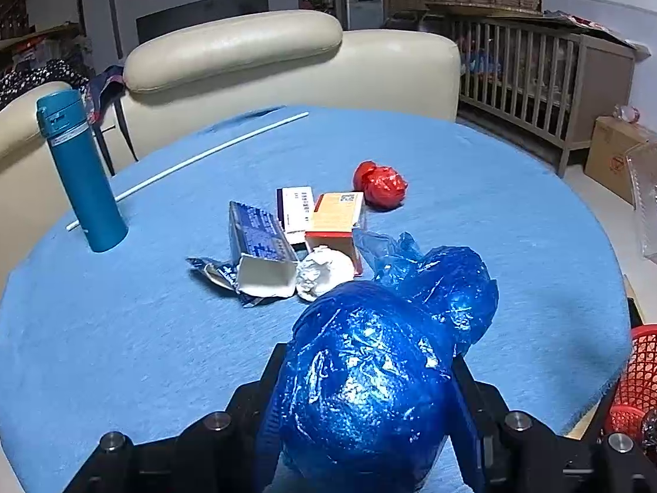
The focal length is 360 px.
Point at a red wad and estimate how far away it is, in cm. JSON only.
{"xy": [380, 185], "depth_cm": 41.0}
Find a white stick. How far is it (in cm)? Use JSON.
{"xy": [197, 157], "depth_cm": 61.6}
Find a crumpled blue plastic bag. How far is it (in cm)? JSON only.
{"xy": [364, 386], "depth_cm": 8.9}
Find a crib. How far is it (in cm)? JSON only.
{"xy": [540, 75], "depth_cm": 168.5}
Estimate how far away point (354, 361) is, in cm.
9.3
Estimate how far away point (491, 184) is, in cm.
48.5
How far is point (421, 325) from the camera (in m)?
0.105
